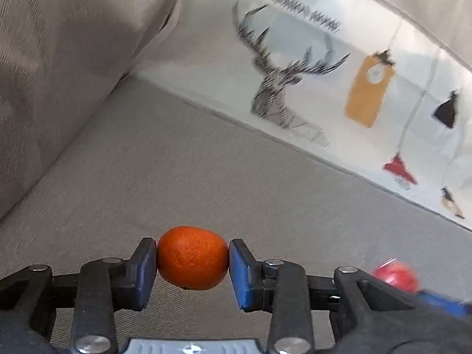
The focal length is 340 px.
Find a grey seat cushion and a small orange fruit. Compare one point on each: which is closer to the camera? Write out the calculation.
Grey seat cushion: at (154, 162), depth ≈ 29.8 cm
Small orange fruit: at (192, 256), depth ≈ 14.0 cm
Comparison: 14.0 < 29.8
Answer: small orange fruit
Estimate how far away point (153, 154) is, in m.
0.306
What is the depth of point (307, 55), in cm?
47.4
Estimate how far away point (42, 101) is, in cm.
17.5
